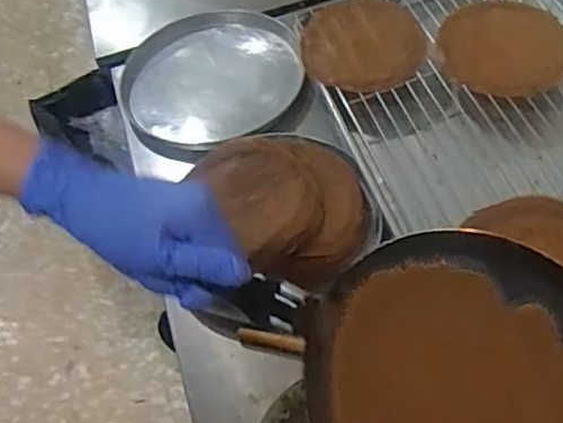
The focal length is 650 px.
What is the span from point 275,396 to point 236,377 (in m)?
0.049

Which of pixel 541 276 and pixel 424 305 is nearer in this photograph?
pixel 541 276

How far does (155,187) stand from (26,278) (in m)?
1.368

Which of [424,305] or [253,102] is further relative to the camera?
[253,102]

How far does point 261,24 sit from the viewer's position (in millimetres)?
924

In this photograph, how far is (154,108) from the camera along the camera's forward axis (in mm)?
906

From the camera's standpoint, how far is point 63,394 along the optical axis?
4.860 ft

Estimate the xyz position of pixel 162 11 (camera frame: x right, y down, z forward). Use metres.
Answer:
(-0.187, -0.314, 1.026)

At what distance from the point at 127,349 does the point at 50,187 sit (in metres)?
1.177

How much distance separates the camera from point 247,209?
71.6 cm

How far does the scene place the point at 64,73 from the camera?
208.3 cm

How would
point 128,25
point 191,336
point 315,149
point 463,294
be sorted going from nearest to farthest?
point 463,294 → point 191,336 → point 315,149 → point 128,25

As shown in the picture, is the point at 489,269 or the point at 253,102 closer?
the point at 489,269

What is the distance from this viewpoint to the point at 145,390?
144.4 cm

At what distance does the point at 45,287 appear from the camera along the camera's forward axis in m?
1.632

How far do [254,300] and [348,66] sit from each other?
532 mm

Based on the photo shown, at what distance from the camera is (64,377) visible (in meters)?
1.507

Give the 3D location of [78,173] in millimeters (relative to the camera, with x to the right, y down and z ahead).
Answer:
(-120, -23, 396)

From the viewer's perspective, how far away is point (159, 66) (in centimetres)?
93.9

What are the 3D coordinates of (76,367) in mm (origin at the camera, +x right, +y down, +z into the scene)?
(-457, 349, 1512)

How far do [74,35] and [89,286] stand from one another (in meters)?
0.860

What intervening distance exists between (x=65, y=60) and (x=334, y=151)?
151.2 cm

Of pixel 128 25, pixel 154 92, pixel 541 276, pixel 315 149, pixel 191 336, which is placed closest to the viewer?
pixel 541 276
